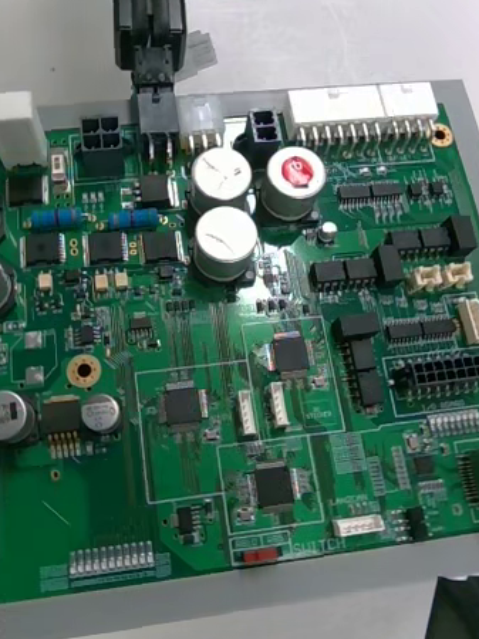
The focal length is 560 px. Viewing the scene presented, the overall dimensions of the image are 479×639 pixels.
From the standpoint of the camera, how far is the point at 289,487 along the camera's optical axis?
0.15m

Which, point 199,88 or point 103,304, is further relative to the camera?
point 199,88

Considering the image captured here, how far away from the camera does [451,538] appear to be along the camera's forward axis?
6.13 inches

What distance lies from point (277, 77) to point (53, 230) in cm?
28.1

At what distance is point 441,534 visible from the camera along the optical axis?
156 mm

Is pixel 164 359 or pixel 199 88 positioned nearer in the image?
pixel 164 359

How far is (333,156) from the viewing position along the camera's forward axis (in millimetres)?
189

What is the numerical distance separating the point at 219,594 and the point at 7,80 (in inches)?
14.03

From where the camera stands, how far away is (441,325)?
171 mm

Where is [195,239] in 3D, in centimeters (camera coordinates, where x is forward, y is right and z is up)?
(15.8, -1.3, 2.3)

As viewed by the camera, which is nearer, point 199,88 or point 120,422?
point 120,422

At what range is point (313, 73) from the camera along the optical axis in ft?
1.31

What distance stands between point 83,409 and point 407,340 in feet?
0.31

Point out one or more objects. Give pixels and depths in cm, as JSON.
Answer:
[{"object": "plug", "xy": [154, 63], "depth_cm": 18.0}]

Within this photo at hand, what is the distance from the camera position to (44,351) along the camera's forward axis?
6.14 inches

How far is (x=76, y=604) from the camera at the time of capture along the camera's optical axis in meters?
0.14

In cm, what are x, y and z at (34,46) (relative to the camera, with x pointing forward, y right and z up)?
(37.7, -14.2, 19.0)

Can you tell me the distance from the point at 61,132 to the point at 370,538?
0.513 ft
